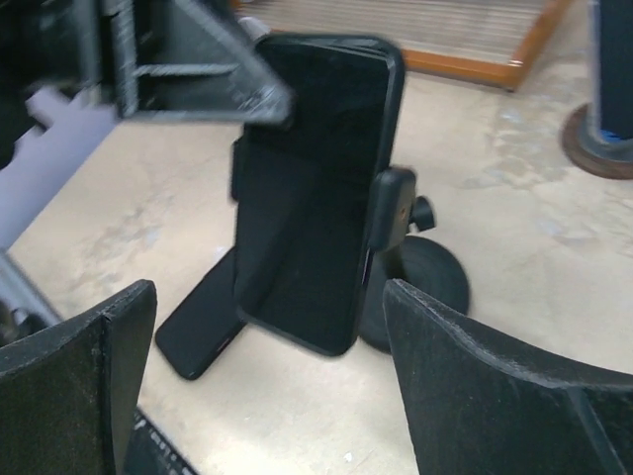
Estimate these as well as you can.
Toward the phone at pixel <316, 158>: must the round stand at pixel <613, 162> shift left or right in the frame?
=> left
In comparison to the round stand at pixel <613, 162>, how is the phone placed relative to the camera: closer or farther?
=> closer
